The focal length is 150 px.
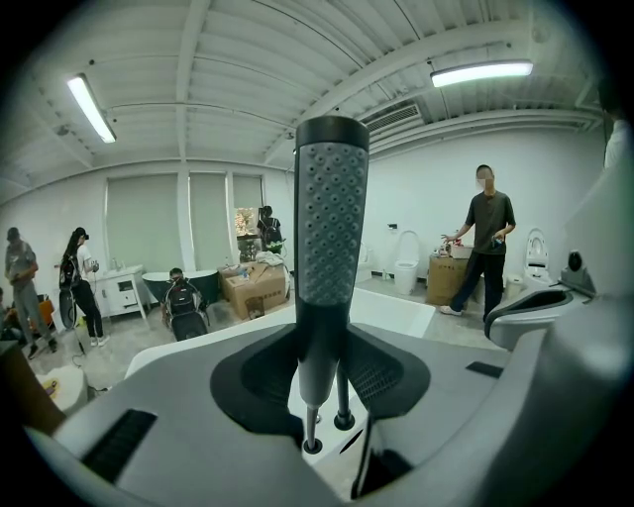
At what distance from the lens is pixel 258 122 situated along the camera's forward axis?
111.44 inches

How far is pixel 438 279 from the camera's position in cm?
238.9

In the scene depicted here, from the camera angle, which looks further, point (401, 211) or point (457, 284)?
point (401, 211)

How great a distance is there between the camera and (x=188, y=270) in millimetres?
3502

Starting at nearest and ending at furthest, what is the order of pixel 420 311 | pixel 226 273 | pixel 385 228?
pixel 420 311
pixel 226 273
pixel 385 228

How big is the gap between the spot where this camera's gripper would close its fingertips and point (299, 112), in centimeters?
419.0

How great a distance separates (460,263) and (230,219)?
5890mm

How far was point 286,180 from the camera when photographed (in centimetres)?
559.8

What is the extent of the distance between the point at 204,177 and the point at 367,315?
5.487 m

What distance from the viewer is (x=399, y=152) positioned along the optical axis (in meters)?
3.593

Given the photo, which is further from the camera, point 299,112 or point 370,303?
point 299,112

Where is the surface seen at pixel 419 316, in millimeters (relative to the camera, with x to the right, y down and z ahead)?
(746, 509, 959)

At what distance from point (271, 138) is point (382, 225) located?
13.740 feet

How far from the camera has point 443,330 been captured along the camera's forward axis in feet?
5.430

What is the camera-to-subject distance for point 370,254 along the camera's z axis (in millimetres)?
4533

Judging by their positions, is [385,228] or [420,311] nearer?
[420,311]

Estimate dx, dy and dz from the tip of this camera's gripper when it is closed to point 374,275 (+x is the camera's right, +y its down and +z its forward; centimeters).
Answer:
(177.2, 82.1, 460.0)

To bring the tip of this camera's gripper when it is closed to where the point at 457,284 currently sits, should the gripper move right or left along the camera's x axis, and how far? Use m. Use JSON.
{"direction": "right", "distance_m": 2.474}

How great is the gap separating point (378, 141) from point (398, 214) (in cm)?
213.6

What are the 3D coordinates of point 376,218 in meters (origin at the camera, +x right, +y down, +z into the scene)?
(1.782, -0.973, 4.531)

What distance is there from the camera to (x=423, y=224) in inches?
139.67

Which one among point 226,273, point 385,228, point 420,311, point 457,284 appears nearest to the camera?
point 420,311

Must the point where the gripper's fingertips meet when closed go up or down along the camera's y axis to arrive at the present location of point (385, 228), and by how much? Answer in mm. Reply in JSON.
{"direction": "up", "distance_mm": 692}

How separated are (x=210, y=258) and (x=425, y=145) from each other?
22.756ft

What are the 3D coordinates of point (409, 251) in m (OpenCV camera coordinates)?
(2.343, 0.052, 3.618)

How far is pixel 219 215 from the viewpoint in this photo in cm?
415.0

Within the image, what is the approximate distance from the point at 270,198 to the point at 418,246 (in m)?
4.984
